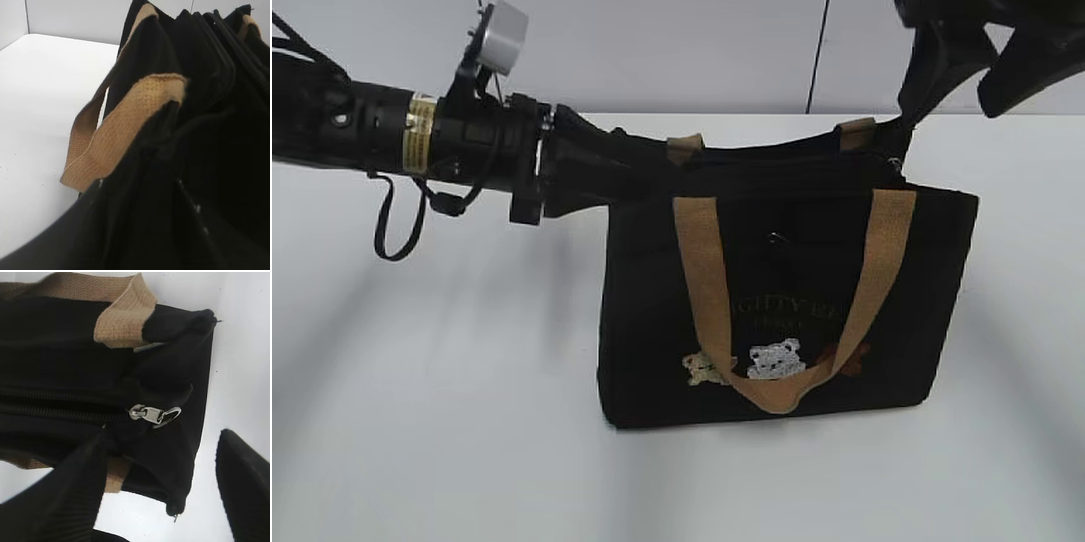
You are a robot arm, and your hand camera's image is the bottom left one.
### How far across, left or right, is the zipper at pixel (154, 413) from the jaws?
Left 3 mm.

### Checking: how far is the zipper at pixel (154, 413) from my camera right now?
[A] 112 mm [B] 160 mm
[B] 160 mm

